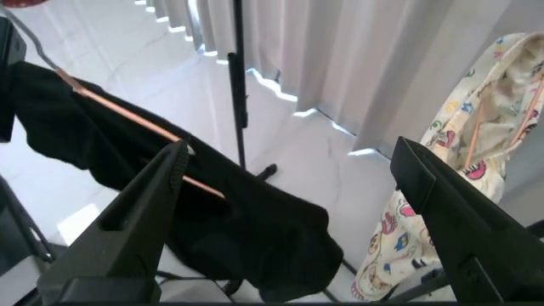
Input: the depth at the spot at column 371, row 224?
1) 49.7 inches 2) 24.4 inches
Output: 1) 49.7 inches
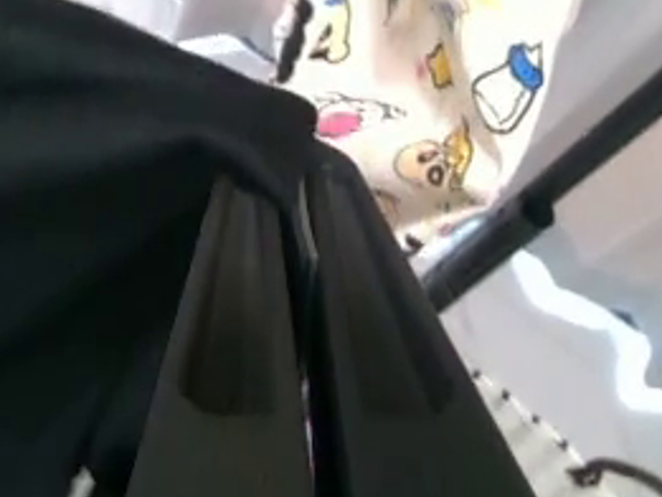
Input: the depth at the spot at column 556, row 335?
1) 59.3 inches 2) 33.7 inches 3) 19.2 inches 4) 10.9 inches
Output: 1) 59.3 inches
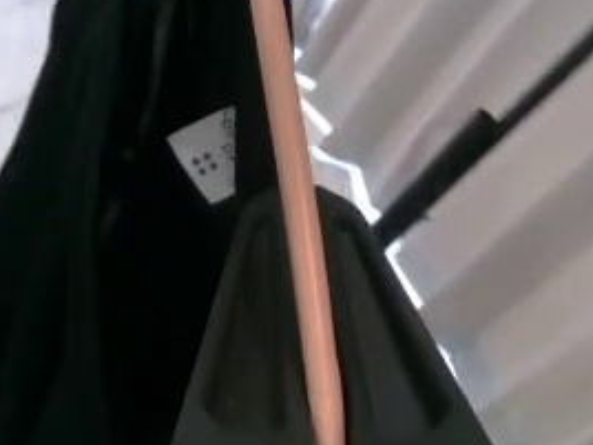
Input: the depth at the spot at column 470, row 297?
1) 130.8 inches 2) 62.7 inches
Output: 2) 62.7 inches
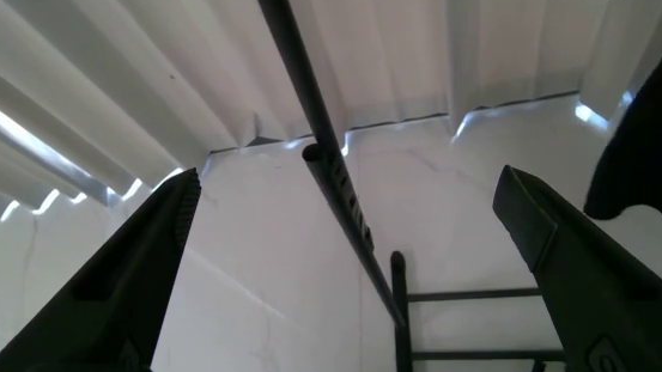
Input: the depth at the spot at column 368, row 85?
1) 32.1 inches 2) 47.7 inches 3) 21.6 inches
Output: 2) 47.7 inches
